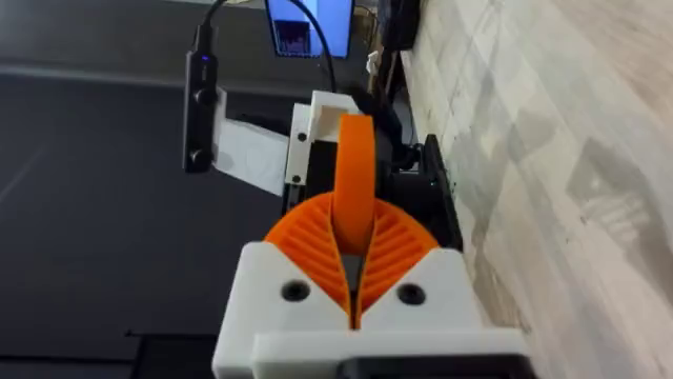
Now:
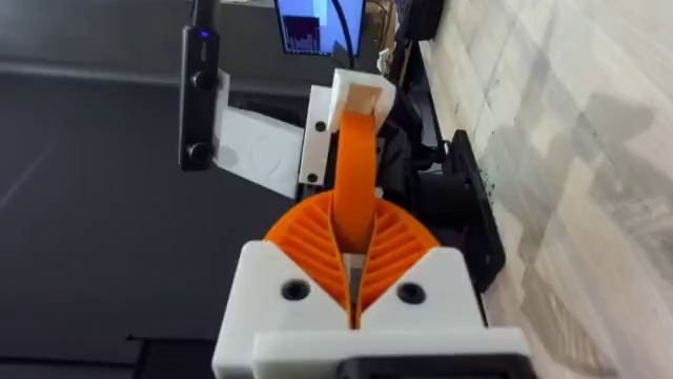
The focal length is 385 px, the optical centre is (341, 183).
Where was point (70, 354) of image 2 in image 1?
[71, 351]
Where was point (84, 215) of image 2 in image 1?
[81, 216]
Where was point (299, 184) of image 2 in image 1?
[285, 184]
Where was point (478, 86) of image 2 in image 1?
[445, 96]
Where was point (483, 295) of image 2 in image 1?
hidden
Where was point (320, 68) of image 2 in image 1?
[310, 71]
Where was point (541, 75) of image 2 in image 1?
[487, 91]
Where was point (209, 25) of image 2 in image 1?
[209, 51]
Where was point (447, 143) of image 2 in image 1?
[420, 146]
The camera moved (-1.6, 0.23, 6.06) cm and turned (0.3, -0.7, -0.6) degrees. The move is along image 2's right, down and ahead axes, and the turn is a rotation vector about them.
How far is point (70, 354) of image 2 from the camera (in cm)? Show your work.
Same point in image 1: (71, 351)
Lens distortion: small
Corrected for the turn = (71, 351) rotated by (-0.3, 0.7, 0.6) degrees = (76, 349)
Disparity in x = 76 - 70 = 6 px, too small to triangulate
Depth by eye ~ 198.3 cm
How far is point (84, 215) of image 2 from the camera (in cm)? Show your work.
Same point in image 1: (81, 216)
Lens distortion: small
Corrected for the turn = (81, 216) rotated by (-0.3, 0.7, 0.6) degrees = (87, 215)
Disparity in x = 87 - 84 = 3 px, too small to triangulate
Depth by eye ~ 253.7 cm
